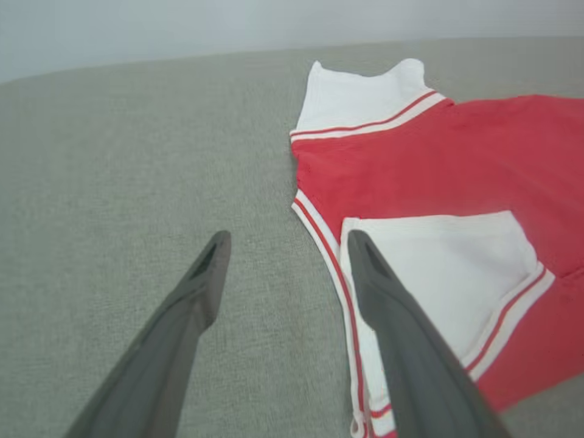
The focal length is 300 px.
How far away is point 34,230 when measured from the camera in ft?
0.72

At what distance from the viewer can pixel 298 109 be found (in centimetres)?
29.5

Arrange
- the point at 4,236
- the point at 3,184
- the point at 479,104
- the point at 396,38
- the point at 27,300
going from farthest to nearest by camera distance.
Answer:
1. the point at 396,38
2. the point at 479,104
3. the point at 3,184
4. the point at 4,236
5. the point at 27,300

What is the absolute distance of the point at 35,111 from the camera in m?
0.29

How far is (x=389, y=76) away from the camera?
329 millimetres

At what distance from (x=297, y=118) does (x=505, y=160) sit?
0.20 meters

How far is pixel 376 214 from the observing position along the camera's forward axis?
232 mm

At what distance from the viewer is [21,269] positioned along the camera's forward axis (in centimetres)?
20.3

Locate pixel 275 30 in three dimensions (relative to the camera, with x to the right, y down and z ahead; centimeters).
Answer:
(-2.8, -31.4, 49.9)

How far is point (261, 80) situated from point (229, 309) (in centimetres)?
24.6

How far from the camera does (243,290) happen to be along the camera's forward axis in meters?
0.20

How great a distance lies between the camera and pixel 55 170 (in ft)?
0.82

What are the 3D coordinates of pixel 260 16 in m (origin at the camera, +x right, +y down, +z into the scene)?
(-0.050, -0.323, 0.477)

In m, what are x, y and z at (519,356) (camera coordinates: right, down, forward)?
(0.150, 0.090, 0.188)

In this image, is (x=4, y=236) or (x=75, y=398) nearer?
(x=75, y=398)

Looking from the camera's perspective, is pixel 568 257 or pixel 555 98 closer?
pixel 568 257

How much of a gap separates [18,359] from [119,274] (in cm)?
8.0

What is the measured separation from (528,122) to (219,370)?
37.1 cm

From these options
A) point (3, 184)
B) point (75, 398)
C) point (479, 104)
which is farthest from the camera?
point (479, 104)

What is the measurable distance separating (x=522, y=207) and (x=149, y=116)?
345mm

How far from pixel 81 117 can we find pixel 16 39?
0.957ft

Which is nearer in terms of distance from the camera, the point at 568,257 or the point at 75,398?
the point at 75,398

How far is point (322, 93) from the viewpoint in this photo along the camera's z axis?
311 mm
